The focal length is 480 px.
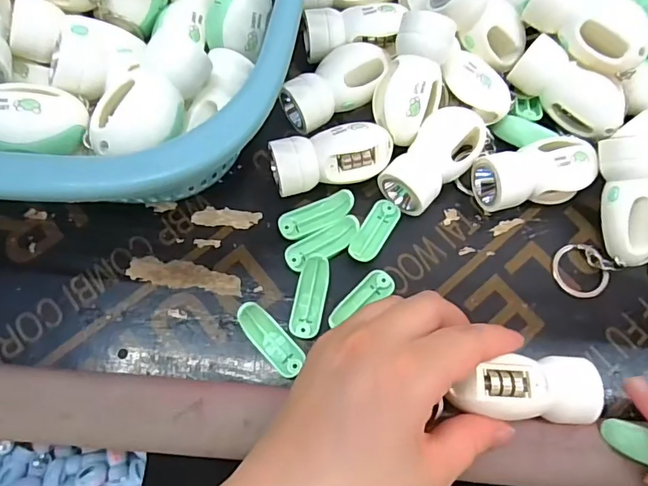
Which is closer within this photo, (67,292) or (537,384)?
(537,384)

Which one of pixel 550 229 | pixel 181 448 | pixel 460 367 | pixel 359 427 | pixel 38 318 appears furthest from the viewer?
pixel 550 229

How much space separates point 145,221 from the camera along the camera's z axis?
262 millimetres

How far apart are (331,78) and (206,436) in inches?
7.54

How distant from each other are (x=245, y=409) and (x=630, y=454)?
17.4cm

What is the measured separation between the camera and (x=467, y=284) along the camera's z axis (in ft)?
0.849

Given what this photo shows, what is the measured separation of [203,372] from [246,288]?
4.7 centimetres

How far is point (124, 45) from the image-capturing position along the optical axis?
0.244 meters

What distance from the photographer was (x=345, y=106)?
27.4cm

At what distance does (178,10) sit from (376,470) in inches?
9.72

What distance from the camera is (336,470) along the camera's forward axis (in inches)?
6.51

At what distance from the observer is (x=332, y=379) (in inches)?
7.31

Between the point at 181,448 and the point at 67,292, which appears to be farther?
the point at 67,292

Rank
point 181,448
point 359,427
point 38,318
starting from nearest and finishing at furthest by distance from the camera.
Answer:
point 359,427 < point 181,448 < point 38,318

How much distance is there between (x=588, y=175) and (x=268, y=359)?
0.625 ft

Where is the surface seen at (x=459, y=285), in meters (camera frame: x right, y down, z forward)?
(0.072, 0.023, 0.258)

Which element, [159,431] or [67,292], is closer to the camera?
[159,431]

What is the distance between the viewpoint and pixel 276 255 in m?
0.258

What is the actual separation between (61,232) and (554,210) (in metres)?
0.271

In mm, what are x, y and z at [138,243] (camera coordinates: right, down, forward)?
(-99, 0, 258)

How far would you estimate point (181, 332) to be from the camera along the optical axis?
243 millimetres

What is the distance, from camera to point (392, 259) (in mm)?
260

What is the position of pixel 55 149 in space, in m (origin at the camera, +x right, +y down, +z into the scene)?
(-0.119, -0.042, 0.216)
